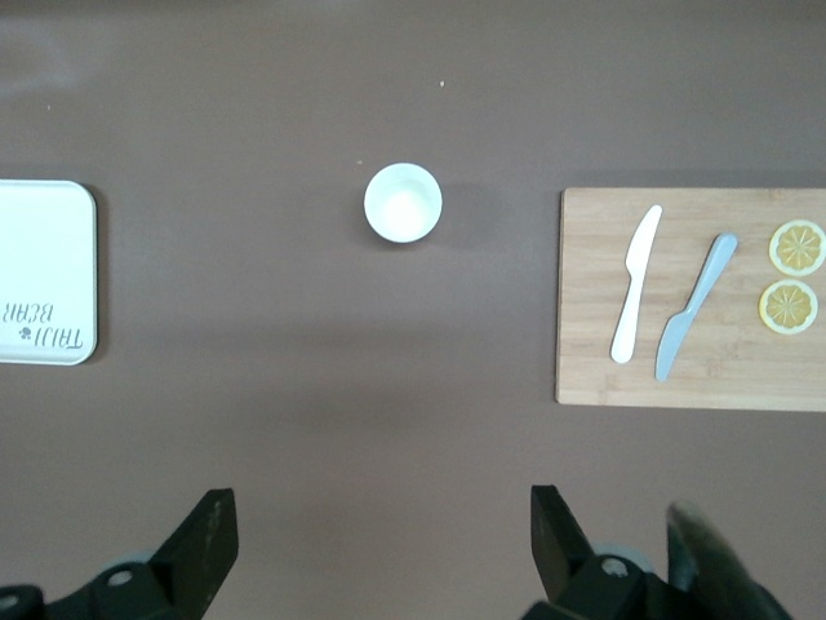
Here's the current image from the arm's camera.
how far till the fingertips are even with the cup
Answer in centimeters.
38
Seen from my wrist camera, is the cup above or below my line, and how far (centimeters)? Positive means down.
-14
